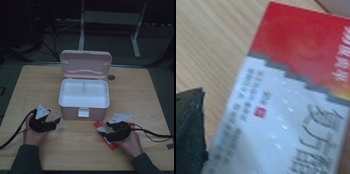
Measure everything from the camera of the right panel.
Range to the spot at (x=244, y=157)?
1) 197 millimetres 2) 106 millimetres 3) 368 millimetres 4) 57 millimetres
2) 106 millimetres
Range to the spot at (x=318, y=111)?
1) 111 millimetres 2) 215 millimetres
1) 111 millimetres
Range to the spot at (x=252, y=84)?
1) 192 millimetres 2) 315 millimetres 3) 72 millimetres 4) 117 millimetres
4) 117 millimetres
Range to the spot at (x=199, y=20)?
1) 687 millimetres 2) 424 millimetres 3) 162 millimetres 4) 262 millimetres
3) 162 millimetres
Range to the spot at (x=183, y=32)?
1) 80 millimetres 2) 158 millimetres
2) 158 millimetres
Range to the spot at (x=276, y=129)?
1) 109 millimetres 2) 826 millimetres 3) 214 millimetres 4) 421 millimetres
1) 109 millimetres
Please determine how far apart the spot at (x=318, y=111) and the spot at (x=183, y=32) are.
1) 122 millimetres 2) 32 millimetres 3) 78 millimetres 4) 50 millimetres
3) 78 millimetres
